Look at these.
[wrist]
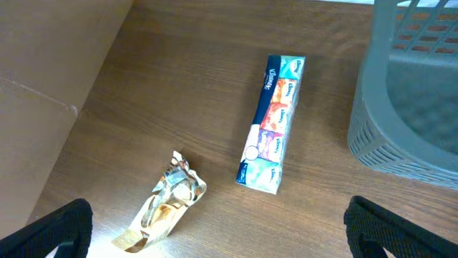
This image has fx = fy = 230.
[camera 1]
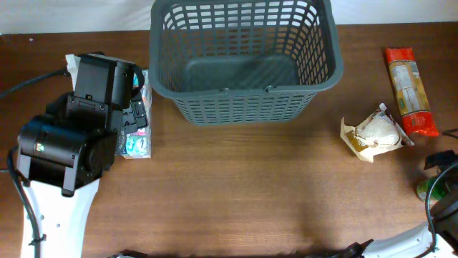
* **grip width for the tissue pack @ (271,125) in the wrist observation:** 6.7 centimetres
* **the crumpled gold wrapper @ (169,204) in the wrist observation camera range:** 45.0 centimetres
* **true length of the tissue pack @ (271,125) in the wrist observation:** 26.6 centimetres
